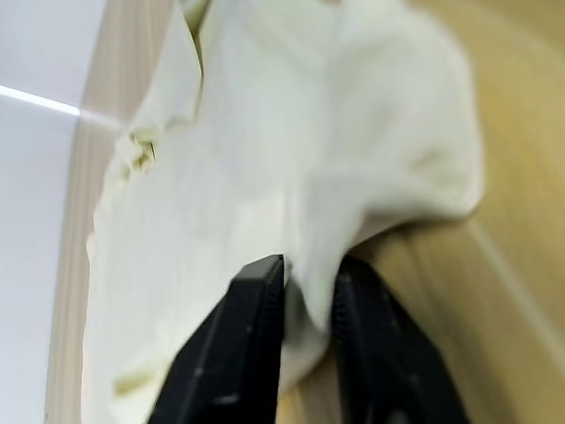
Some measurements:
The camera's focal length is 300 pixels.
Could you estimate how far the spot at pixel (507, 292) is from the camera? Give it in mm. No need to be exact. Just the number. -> 68
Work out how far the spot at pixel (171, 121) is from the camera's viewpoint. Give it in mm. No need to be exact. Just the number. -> 251
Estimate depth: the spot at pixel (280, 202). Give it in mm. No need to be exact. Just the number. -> 128
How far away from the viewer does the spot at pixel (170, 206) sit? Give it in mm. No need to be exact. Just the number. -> 223
